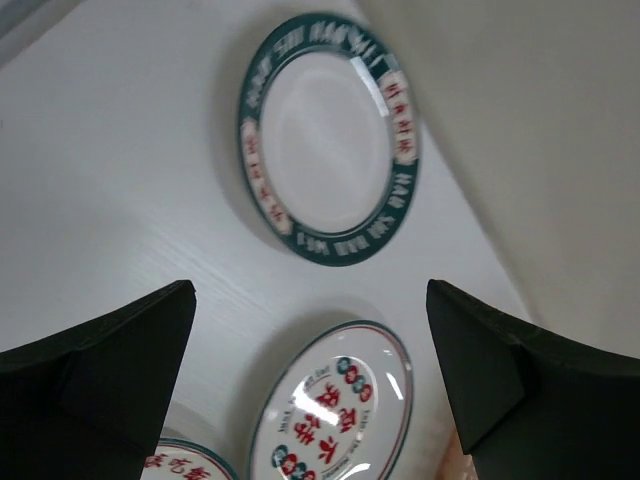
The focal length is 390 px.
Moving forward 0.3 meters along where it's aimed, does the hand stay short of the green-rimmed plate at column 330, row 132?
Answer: No.
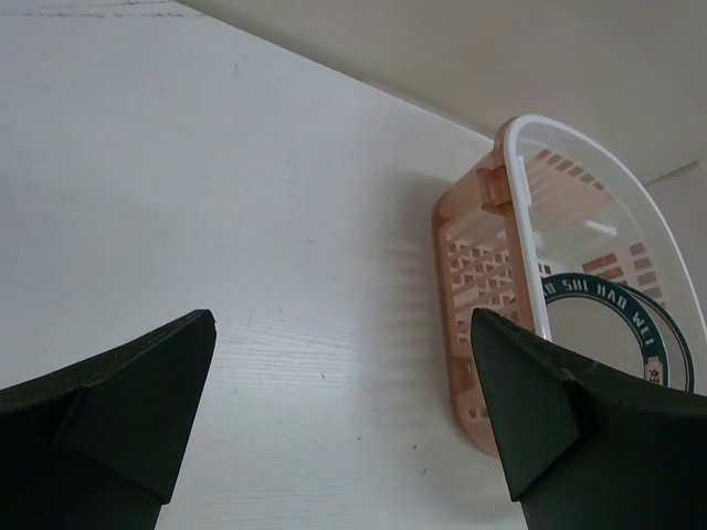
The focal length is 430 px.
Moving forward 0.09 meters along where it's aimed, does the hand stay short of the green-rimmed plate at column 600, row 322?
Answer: Yes.
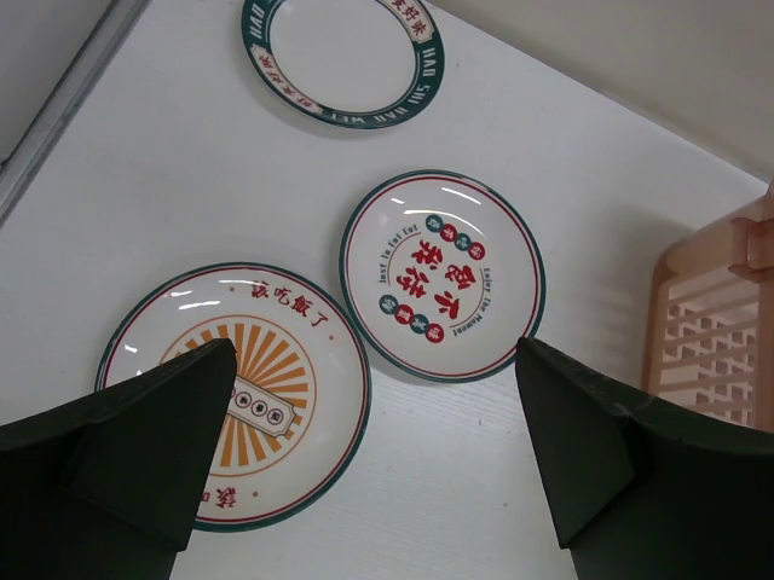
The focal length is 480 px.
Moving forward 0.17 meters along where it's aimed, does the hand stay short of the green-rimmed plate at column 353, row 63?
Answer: Yes.
